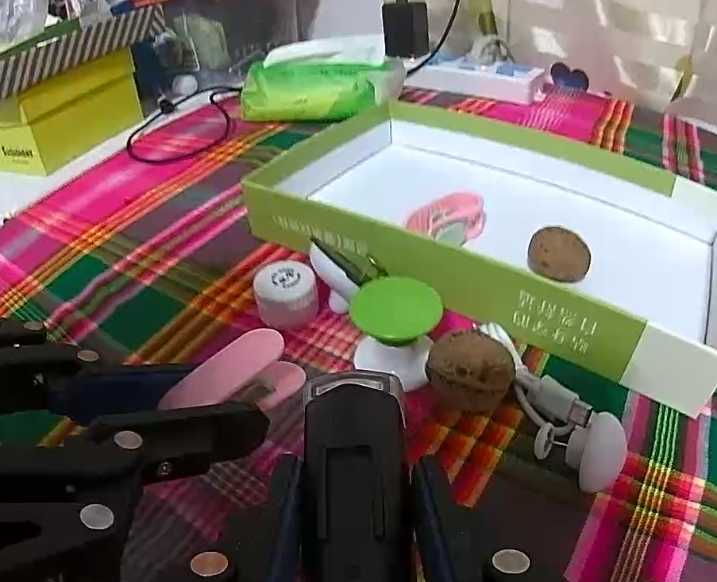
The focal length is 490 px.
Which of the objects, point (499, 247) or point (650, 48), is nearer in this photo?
point (499, 247)

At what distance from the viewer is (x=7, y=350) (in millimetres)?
116

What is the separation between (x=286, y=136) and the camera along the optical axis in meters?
0.39

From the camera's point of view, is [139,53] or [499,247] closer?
[499,247]

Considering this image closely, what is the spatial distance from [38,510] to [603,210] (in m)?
0.31

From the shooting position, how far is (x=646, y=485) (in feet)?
0.46

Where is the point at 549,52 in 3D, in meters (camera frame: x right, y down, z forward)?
(0.218, -0.282, 0.487)

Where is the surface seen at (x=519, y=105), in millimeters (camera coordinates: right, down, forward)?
(157, -185, 440)

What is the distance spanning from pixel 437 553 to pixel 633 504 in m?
0.10

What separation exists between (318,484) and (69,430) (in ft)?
0.44

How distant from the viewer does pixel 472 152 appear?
0.32 meters

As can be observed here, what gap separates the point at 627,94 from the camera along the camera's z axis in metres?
0.46

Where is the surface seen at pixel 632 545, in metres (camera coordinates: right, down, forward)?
(0.089, 0.079, 0.123)

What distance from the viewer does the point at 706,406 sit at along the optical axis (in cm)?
16.1

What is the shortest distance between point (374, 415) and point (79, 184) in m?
0.39

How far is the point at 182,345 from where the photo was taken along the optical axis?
8.24 inches

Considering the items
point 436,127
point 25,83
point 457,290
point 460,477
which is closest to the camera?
point 460,477

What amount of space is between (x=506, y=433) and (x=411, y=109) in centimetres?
24.4

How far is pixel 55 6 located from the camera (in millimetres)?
735

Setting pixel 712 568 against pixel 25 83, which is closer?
pixel 712 568

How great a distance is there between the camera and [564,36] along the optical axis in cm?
46.2

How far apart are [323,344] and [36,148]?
15.98 inches

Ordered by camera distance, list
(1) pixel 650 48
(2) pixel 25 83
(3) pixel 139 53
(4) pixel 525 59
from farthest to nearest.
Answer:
(3) pixel 139 53 → (4) pixel 525 59 → (1) pixel 650 48 → (2) pixel 25 83
